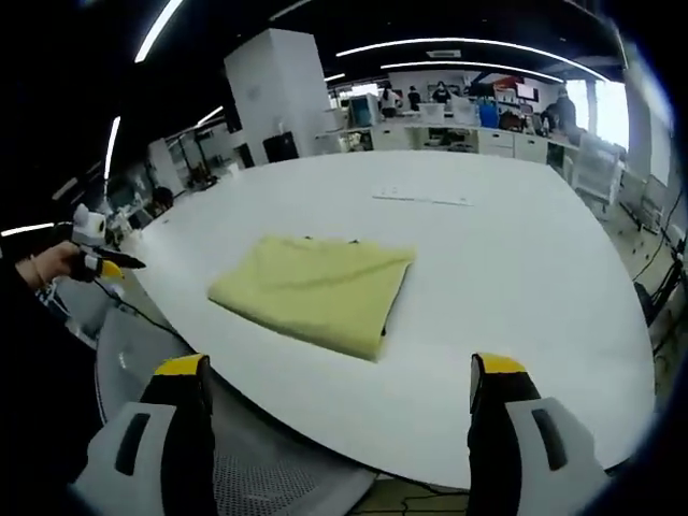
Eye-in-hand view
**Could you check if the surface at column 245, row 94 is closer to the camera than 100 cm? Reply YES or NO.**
NO.

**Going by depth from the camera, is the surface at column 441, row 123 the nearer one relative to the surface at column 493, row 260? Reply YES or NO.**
NO.

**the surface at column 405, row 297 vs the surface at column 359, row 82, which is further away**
The surface at column 359, row 82.

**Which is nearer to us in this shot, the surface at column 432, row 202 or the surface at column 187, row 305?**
The surface at column 187, row 305.

